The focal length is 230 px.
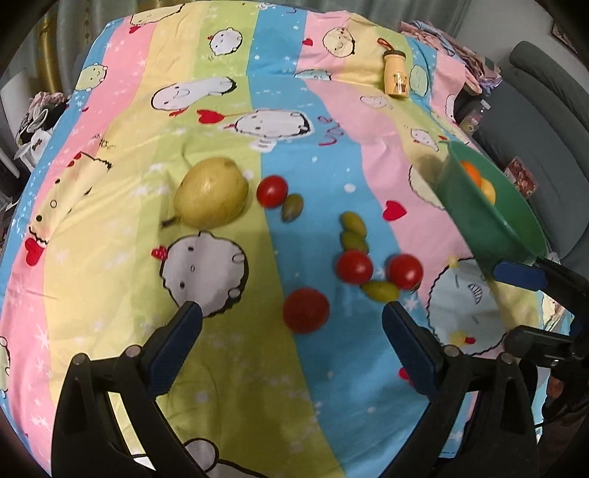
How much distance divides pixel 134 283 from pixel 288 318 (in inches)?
4.39

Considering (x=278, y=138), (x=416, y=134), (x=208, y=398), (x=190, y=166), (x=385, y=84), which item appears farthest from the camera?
(x=385, y=84)

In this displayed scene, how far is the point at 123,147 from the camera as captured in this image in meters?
0.227

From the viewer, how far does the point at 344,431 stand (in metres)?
0.107

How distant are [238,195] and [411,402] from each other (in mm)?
209

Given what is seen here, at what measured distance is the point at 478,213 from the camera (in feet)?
0.552

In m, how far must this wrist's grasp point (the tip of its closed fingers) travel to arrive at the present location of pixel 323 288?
0.053

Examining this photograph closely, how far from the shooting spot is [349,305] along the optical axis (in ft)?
0.568

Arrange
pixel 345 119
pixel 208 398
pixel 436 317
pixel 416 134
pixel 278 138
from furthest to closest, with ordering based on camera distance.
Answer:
pixel 416 134, pixel 345 119, pixel 278 138, pixel 436 317, pixel 208 398

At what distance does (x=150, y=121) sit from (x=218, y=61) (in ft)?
0.831

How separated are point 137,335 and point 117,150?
0.263 metres

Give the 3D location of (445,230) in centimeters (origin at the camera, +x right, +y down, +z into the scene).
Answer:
(15.8, -1.1, 20.1)

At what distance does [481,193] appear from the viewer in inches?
6.27

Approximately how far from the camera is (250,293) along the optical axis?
0.168 m

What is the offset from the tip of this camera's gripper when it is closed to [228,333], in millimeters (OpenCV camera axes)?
(-47, 31, 15)

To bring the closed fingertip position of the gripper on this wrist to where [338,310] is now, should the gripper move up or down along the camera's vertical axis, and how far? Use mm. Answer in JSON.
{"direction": "down", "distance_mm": 20}

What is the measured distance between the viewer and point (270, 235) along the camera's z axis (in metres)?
0.199

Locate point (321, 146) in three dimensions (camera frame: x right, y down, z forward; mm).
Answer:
(30, -105, 236)

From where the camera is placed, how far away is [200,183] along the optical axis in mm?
156

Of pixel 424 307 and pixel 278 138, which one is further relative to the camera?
pixel 278 138

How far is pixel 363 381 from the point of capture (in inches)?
5.40

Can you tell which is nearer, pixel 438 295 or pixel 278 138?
pixel 438 295

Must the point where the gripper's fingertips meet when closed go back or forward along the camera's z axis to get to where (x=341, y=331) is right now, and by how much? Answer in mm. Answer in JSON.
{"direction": "forward", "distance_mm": 30}

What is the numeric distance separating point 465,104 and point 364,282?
906mm

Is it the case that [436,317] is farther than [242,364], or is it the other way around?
[436,317]

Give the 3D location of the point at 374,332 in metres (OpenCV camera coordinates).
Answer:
(0.062, 0.073, 0.161)

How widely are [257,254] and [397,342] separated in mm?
132
